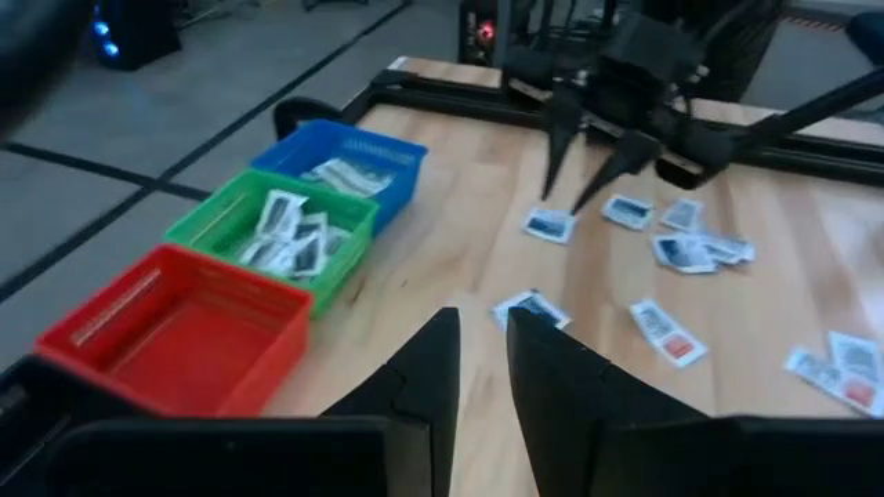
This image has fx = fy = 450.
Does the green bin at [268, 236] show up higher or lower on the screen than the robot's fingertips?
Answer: The green bin at [268, 236] is higher in the image.
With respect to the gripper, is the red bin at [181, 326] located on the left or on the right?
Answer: For the red bin at [181, 326], it's left.
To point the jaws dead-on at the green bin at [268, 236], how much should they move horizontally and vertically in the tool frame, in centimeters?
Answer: Move the gripper 17.6 cm left and 7.3 cm down.
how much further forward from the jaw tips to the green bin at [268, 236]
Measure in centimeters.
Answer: Approx. 29.9 cm.
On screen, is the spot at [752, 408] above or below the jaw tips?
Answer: In the image, the spot at [752, 408] is below the jaw tips.
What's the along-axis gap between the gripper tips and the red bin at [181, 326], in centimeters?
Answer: Approx. 23.0 cm.
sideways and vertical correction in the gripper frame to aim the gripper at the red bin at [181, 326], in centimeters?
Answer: The sideways and vertical offset from the gripper's axis to the red bin at [181, 326] is 23.0 cm left and 12.9 cm down.
